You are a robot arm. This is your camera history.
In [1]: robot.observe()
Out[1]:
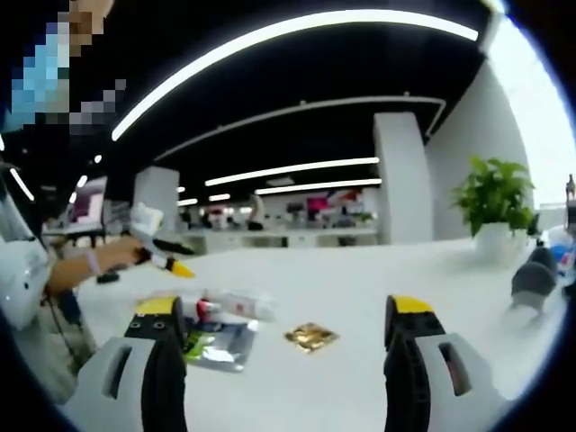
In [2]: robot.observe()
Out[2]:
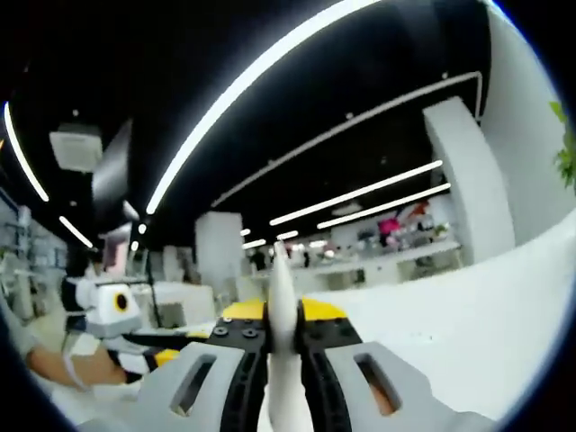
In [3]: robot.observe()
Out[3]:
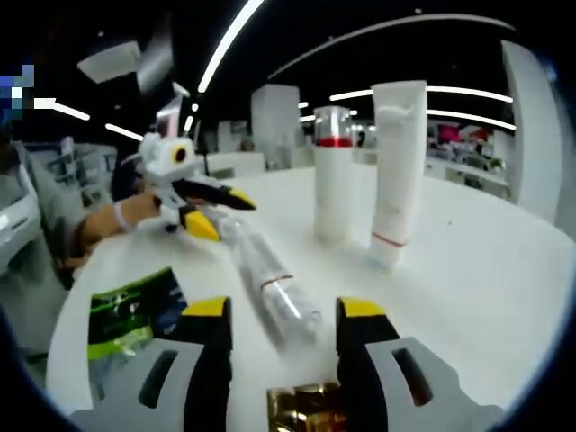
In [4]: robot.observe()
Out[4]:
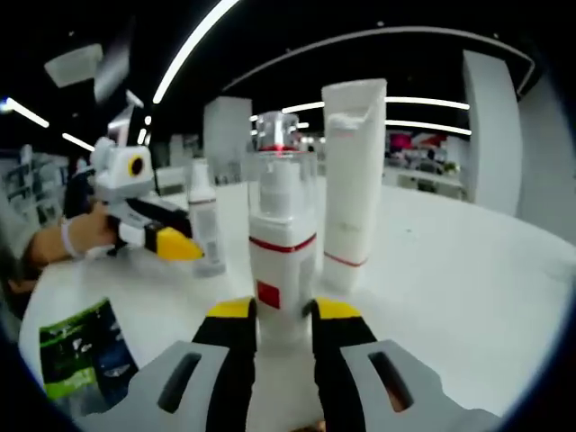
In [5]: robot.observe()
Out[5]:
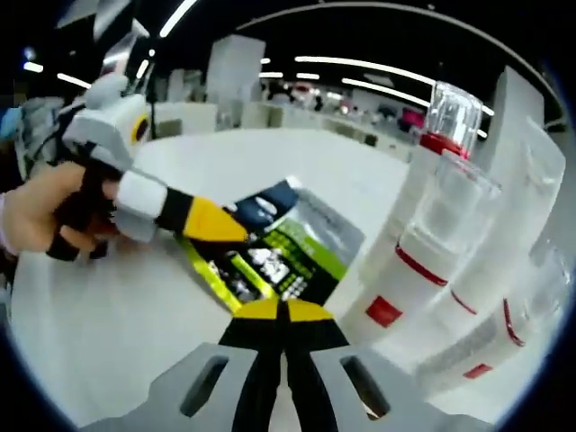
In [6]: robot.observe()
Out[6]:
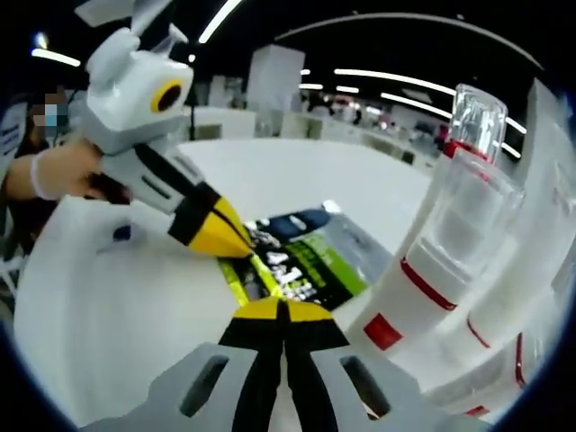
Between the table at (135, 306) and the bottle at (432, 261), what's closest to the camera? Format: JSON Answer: {"answer": "bottle"}
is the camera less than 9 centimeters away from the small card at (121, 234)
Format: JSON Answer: {"answer": false}
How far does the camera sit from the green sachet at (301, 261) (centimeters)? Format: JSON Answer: {"answer_cm": 16}
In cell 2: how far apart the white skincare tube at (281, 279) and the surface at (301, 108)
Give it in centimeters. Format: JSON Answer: {"answer_cm": 272}
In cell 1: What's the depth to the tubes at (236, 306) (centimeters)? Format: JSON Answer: {"answer_cm": 33}
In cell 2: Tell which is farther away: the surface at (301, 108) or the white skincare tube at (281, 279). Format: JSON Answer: {"answer": "surface at (301, 108)"}
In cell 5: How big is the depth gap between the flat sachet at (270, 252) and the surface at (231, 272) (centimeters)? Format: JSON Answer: {"answer_cm": 2}
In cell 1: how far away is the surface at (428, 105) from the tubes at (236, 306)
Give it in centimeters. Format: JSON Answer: {"answer_cm": 372}
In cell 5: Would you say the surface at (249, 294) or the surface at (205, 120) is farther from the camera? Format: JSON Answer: {"answer": "surface at (205, 120)"}
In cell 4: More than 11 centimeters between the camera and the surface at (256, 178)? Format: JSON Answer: {"answer": false}
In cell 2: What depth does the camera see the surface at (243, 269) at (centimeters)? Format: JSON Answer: {"answer_cm": 431}
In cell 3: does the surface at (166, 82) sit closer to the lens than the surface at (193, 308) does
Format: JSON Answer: {"answer": false}
